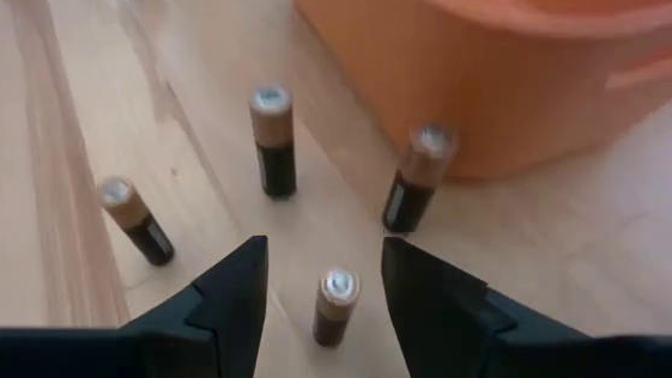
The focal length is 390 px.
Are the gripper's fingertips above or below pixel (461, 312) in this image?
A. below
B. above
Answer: B.
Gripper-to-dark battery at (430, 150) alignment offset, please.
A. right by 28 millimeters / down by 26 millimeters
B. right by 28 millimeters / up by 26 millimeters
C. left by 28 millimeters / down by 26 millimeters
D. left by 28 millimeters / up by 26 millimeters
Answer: B.
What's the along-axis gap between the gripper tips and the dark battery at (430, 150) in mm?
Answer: 7 millimeters.
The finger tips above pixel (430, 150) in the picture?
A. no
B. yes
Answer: A.
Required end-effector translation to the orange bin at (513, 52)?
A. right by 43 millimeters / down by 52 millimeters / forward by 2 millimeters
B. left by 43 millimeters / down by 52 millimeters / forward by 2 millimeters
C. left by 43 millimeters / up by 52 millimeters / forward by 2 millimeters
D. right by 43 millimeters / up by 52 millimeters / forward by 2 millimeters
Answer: D.
